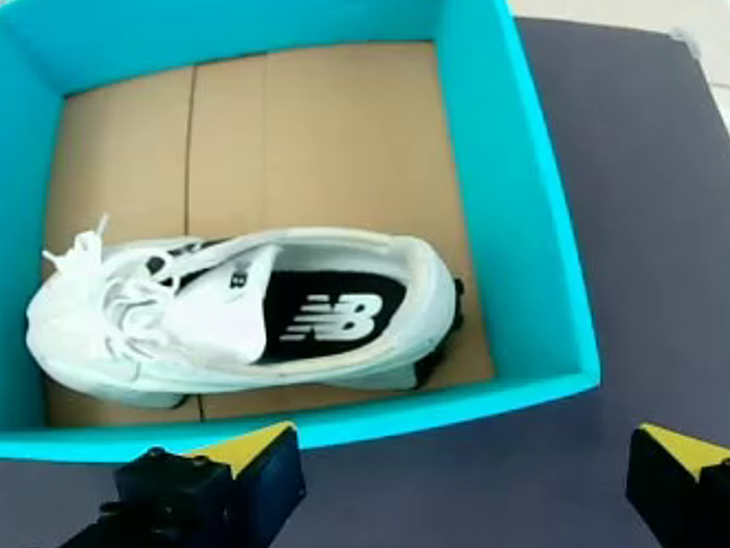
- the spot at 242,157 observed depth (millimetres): 342
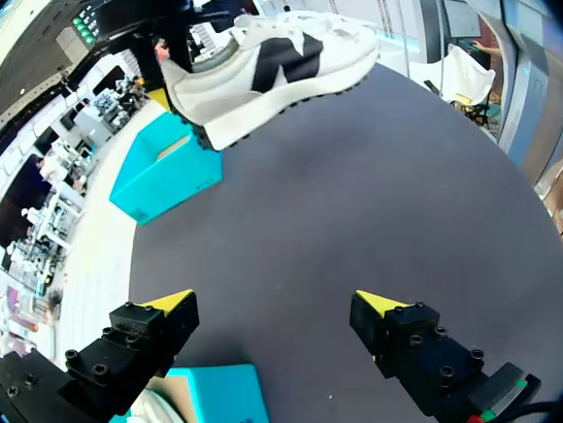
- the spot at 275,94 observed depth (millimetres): 208
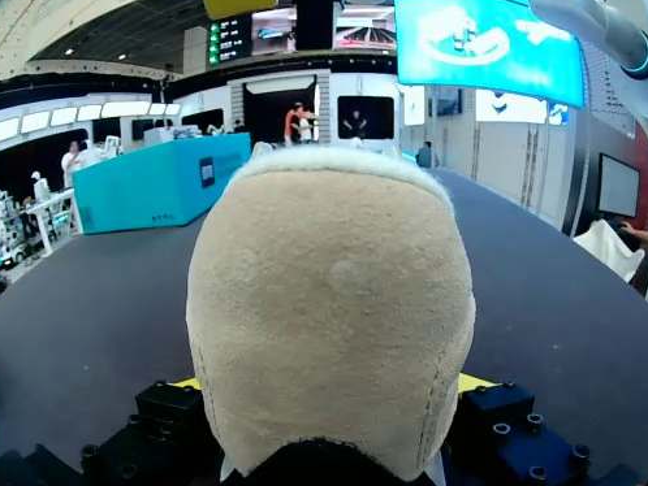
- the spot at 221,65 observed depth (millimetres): 4878
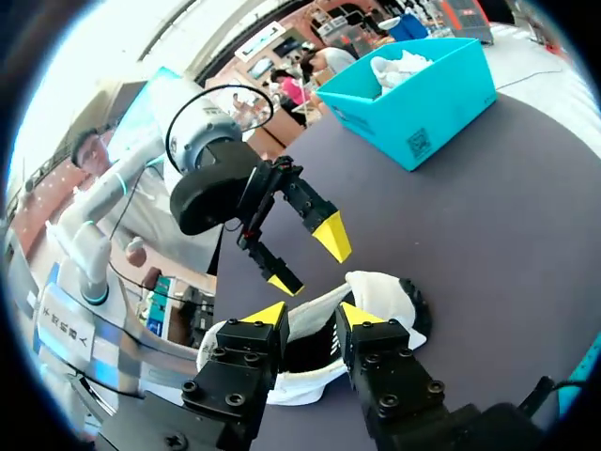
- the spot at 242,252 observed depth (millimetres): 577
